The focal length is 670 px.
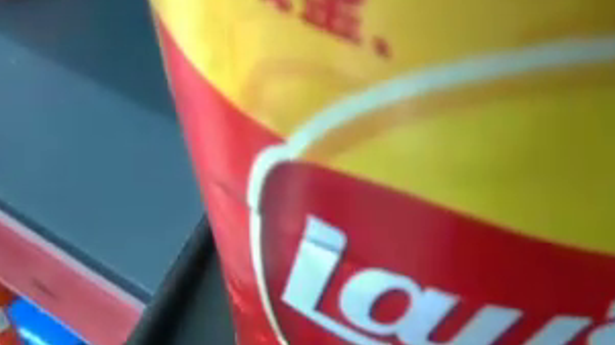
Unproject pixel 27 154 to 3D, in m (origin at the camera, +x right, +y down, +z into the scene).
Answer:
(-0.197, -0.013, 0.503)

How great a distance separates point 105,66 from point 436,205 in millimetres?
580

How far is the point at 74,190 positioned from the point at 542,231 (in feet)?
1.52

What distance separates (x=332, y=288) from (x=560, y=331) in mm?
19

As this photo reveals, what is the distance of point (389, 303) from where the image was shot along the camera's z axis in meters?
0.05

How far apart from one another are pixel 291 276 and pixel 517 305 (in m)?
0.02

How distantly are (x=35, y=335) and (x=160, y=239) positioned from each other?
14.85 inches

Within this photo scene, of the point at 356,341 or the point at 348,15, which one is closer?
the point at 348,15

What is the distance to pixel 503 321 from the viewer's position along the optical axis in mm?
51

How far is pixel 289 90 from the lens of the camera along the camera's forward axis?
4.4 centimetres

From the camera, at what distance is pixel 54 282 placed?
44.0cm

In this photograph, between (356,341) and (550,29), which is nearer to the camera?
(550,29)

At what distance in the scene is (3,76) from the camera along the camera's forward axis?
22.55 inches

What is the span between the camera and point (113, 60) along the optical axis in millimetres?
594

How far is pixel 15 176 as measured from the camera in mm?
485

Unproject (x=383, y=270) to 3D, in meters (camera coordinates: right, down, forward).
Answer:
(0.006, 0.008, 0.051)

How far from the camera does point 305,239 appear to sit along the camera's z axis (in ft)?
0.17

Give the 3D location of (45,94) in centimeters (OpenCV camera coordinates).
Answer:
(-20.6, -6.1, 56.0)

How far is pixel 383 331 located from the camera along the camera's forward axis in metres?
0.06
